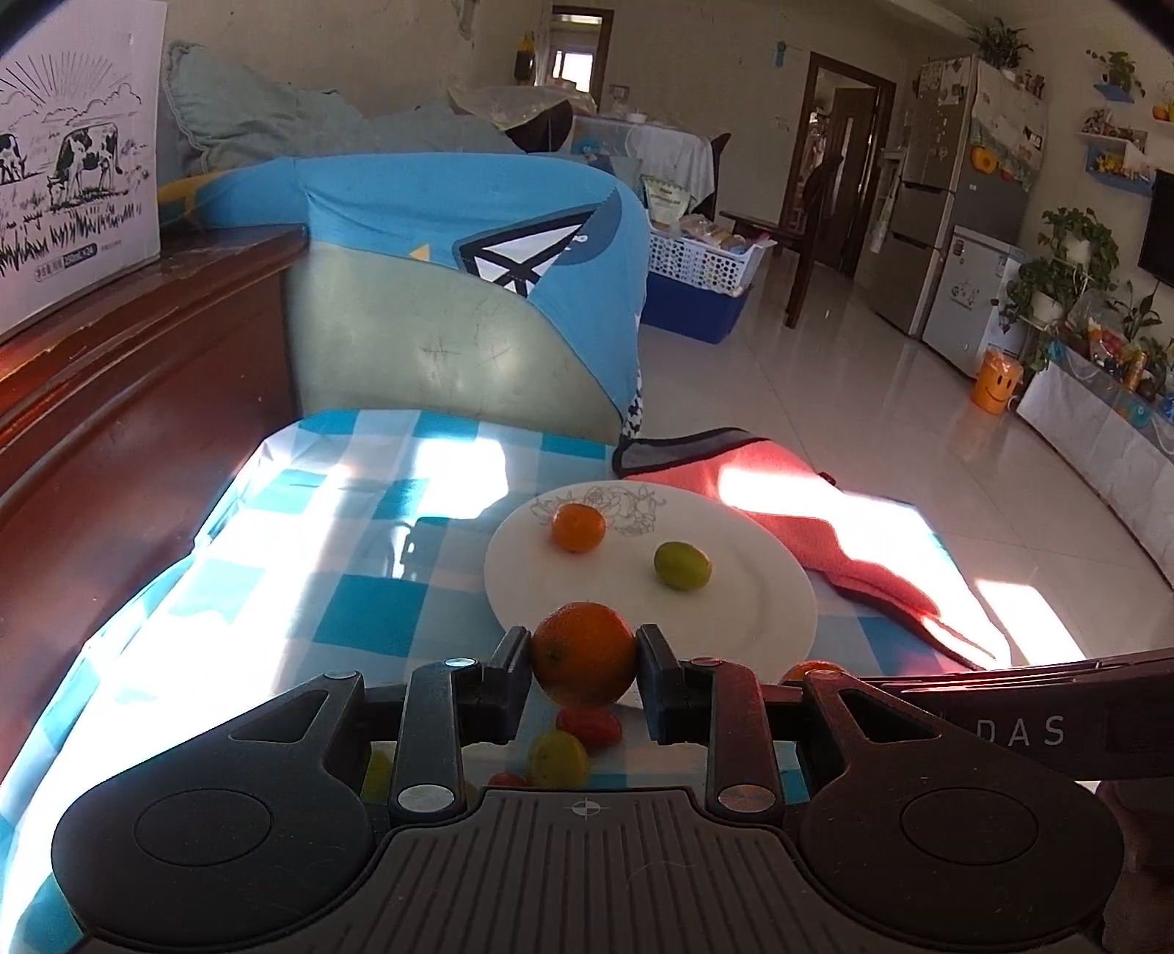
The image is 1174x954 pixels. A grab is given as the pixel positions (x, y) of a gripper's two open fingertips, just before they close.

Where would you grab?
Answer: [[641, 564], [719, 582]]

